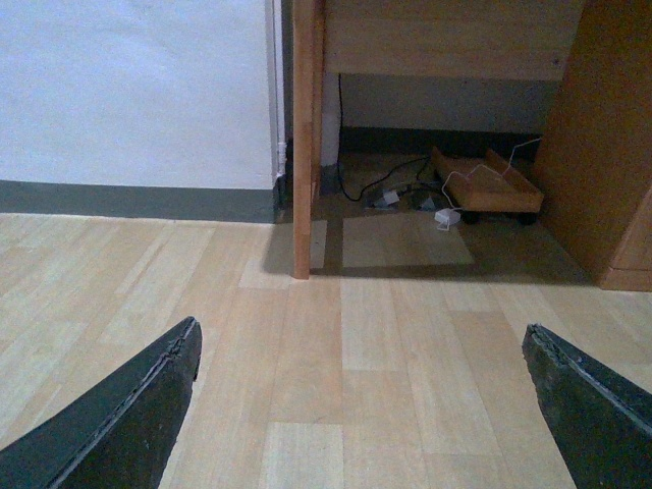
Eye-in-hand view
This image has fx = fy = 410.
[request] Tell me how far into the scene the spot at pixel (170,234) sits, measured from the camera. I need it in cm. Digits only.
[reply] 118.0
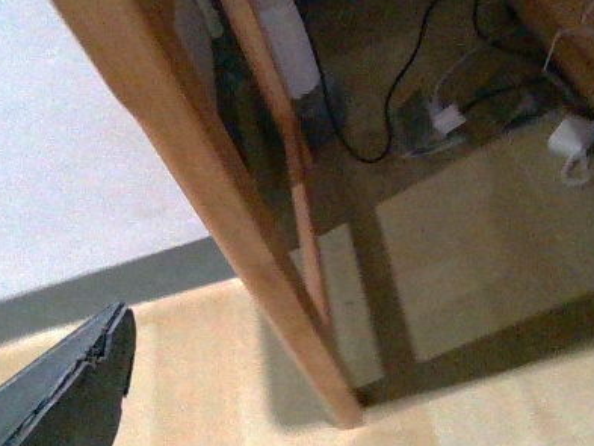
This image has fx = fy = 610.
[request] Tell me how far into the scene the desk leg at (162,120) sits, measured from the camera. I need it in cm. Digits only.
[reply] 35.1
